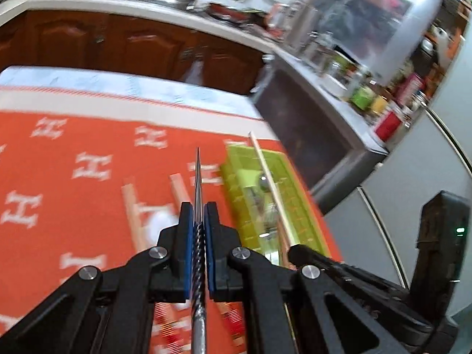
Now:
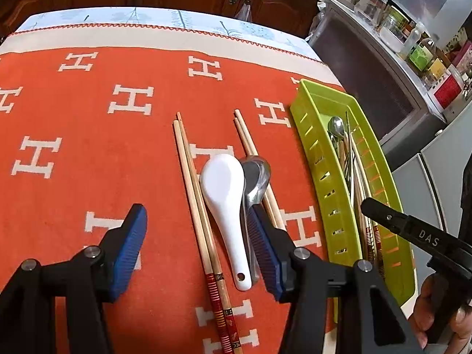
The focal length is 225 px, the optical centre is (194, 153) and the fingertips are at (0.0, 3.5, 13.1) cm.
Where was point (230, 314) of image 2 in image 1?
[172, 327]
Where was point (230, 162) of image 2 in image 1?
[167, 217]
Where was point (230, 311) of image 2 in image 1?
[171, 325]
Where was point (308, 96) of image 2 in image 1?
[234, 160]
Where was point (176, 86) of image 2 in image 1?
[129, 154]
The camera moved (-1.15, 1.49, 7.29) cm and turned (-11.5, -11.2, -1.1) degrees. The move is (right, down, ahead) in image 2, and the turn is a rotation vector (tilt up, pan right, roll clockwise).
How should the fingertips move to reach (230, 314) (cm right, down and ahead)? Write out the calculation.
In image 1: (172, 327)
Lens distortion: too large to triangulate
Depth by eye ≈ 13.8 cm
Right of the camera ≈ 2.8 cm
Down from the camera ≈ 12.3 cm
Offset = (right, down, depth) - fingertips = (2.8, 12.3, 13.8) - (0.0, 3.5, 13.1) = (2.8, 8.8, 0.7) cm
If I closed now, would that point be between the fingertips? no
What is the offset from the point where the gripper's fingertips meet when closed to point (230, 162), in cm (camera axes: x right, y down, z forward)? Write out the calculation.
In image 1: (167, 217)
Lens distortion: too large to triangulate
Depth by eye ≈ 19.1 cm
Right of the camera = (x - centre x) · depth / focal length = (230 - 194) · 19.1 / 225 = 3.1 cm
Down from the camera = (y - centre y) · depth / focal length = (162 - 153) · 19.1 / 225 = 0.8 cm
Offset = (right, down, depth) - fingertips = (3.1, 0.8, 19.1) - (0.0, 3.5, 13.1) = (3.1, -2.7, 6.0) cm
If I closed now, would that point be between the fingertips? no
